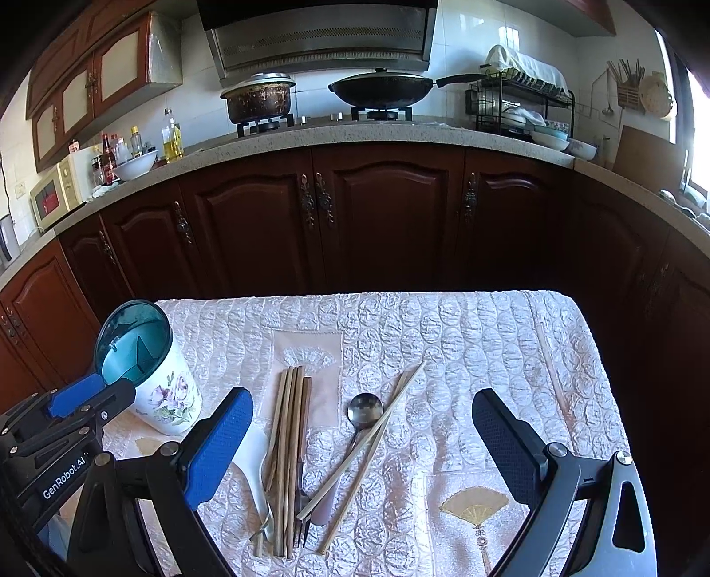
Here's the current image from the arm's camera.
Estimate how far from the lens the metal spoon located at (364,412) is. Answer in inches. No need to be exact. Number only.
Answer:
11
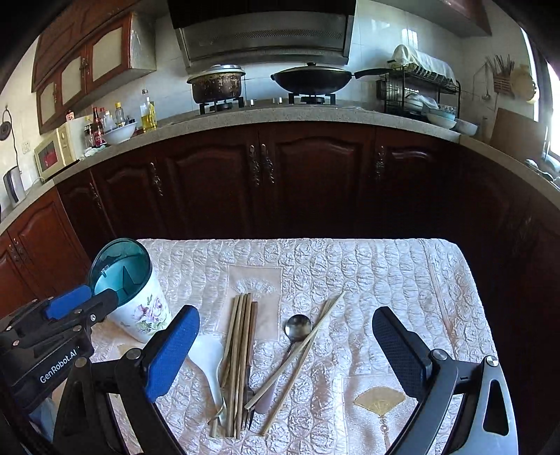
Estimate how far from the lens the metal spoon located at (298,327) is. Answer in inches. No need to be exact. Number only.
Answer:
12
